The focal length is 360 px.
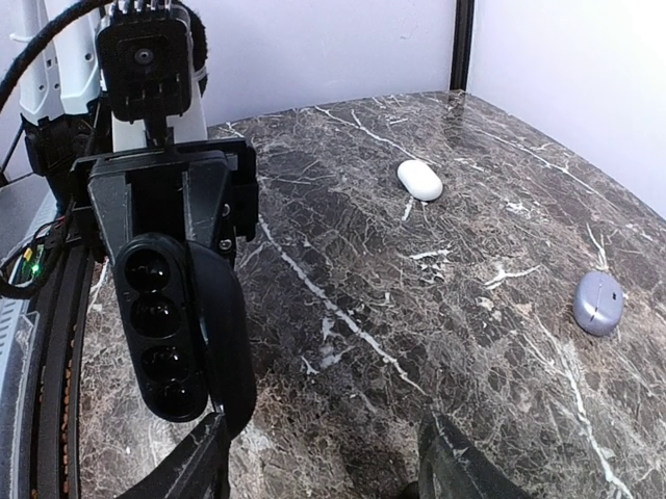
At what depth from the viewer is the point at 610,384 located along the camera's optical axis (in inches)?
7.82

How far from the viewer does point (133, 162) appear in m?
0.151

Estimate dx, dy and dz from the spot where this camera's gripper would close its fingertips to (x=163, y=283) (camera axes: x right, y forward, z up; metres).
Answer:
(-0.048, 0.006, 0.042)

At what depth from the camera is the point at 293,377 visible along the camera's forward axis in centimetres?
23.1

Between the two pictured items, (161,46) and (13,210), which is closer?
(161,46)

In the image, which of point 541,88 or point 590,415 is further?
point 541,88

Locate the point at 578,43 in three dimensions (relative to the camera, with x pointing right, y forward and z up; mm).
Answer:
(426, 419, 346)

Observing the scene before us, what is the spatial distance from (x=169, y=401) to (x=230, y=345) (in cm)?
2.9

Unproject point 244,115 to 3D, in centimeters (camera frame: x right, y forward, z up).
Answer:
(-14.8, 62.4, 25.2)

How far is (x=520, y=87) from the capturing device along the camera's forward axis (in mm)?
580

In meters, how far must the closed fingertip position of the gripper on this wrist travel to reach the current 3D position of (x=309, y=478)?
0.118

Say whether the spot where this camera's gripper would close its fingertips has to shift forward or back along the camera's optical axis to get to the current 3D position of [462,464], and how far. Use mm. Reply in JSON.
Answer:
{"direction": "back", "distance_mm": 30}

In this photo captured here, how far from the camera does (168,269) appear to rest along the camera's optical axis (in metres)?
0.100

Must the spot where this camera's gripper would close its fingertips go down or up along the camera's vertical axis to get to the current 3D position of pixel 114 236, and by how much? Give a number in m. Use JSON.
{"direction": "up", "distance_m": 0.057}

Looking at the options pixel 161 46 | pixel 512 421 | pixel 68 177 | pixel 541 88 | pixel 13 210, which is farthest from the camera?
pixel 541 88

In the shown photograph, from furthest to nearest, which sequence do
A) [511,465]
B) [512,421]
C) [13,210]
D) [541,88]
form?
[541,88], [13,210], [512,421], [511,465]

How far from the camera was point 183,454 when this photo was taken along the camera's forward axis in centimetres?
6.8

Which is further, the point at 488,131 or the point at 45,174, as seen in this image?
the point at 488,131

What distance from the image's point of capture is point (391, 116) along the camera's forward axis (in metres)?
0.567

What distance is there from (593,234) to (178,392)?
42.6 centimetres

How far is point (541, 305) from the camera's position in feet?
0.862

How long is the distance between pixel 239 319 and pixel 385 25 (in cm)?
70.7

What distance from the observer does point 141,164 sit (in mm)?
150

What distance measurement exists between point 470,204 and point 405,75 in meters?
0.461

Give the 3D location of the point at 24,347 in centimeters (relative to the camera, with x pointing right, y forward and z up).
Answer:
(-27.2, 23.7, -8.9)

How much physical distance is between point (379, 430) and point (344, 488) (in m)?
0.042

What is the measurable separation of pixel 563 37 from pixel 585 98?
114 millimetres
